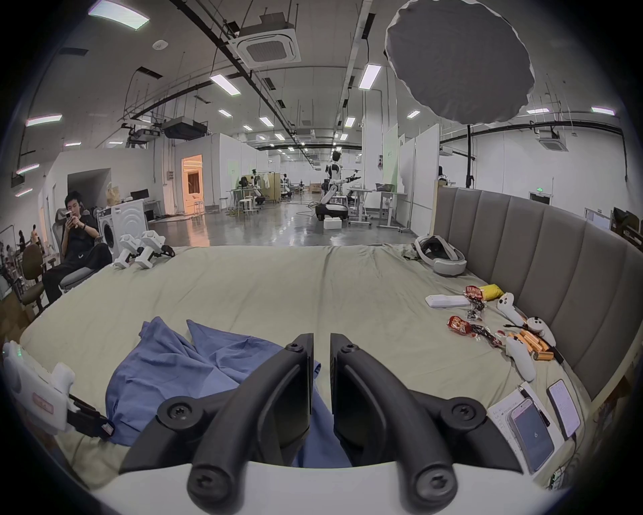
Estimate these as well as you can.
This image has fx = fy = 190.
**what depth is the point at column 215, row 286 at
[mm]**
Its depth is about 574mm.

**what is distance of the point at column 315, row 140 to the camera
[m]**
6.640m from the camera.

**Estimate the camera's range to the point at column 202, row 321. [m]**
I'd say 0.404m.

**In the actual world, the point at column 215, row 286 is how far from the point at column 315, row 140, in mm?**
About 7695mm.

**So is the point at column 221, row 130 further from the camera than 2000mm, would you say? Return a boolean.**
true

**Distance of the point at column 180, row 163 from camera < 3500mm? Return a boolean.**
false

